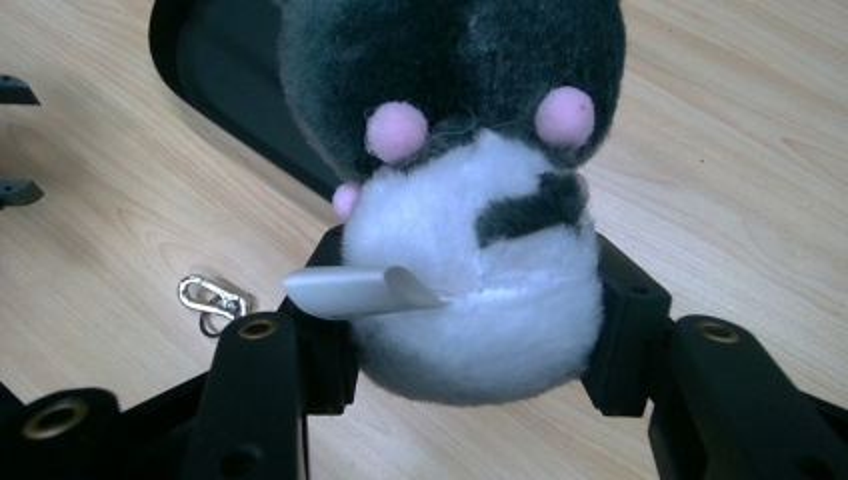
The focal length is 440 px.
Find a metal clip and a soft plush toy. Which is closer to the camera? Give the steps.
Metal clip: at (225, 305), depth ≈ 28.9 cm
Soft plush toy: at (451, 95), depth ≈ 6.8 cm
Compare the depths: 6.8 < 28.9
Closer: soft plush toy
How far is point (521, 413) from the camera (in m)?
0.259
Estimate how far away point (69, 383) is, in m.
0.293
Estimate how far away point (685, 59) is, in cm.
29.1
